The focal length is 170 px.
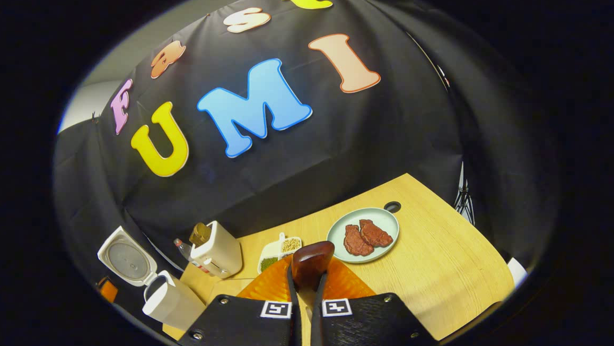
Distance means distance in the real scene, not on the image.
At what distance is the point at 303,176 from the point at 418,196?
40.6cm

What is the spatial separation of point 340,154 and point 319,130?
11.8cm

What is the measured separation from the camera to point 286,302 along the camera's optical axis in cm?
6.1

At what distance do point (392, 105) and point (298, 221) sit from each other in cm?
61.8

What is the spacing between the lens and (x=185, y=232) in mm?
664

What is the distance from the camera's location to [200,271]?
21.46 inches

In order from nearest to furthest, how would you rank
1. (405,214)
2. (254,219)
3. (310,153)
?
(405,214) < (310,153) < (254,219)

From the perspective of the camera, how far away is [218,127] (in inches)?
21.67

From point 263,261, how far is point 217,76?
30.72 inches

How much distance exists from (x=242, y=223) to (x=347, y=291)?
27.05 inches

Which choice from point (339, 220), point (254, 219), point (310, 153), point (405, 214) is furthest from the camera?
point (254, 219)

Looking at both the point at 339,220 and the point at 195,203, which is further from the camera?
the point at 195,203

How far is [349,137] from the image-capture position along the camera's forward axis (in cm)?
57.0

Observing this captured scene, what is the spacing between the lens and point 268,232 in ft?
2.159

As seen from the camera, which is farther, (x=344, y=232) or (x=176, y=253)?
(x=176, y=253)

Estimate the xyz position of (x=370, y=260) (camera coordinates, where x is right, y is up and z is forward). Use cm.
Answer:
(14.8, -22.6, 32.7)

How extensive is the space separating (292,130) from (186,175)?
49.5 centimetres

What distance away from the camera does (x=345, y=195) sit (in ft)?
2.101

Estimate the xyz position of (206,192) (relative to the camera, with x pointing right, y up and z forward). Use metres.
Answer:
(-0.421, -0.089, 0.622)

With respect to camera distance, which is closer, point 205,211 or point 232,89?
point 232,89

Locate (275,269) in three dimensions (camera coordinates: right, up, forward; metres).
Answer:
(-0.022, -0.078, 0.102)

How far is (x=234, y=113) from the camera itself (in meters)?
0.539

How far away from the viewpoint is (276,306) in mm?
56
